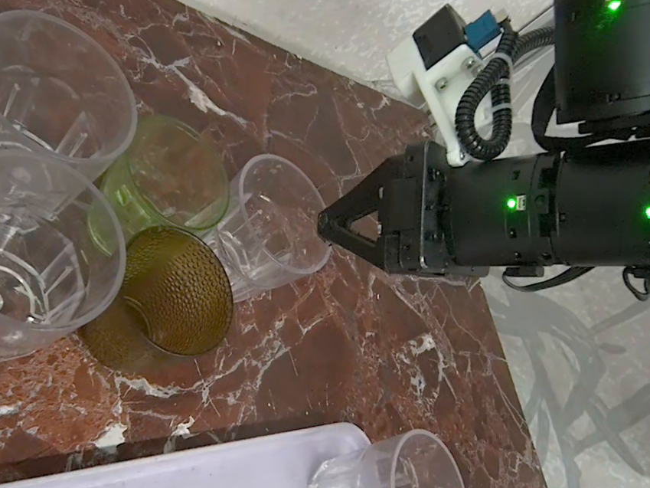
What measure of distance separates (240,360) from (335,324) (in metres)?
0.124

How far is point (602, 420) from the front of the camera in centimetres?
68.6

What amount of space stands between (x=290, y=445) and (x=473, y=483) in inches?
10.33

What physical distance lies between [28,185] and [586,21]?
0.882 ft

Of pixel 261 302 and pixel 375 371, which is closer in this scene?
pixel 261 302

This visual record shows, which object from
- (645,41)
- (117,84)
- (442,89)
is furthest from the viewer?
(442,89)

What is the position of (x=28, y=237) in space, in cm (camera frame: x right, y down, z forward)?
(-16.9, -0.3, 27.7)

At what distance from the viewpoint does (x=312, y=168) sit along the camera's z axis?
0.561m

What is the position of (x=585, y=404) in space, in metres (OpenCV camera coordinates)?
(0.335, 0.200, 0.701)

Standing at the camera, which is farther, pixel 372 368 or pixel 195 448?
pixel 372 368

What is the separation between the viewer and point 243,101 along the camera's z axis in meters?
0.517

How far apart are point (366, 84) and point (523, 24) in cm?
22.4

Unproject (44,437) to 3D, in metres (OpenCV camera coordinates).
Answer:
(-0.160, 0.103, 0.268)

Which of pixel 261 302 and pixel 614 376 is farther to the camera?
pixel 614 376

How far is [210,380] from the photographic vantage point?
1.193 feet

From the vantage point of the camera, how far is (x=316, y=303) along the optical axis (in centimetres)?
48.0

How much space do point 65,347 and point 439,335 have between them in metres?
0.431

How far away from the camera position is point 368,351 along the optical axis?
0.509 meters

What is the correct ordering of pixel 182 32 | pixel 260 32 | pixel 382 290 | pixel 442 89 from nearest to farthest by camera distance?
pixel 442 89 < pixel 182 32 < pixel 382 290 < pixel 260 32

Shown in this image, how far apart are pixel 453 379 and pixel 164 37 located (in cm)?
45.1

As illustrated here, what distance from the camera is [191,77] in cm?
47.5

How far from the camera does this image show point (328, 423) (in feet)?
1.419

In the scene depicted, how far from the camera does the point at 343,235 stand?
0.358 meters
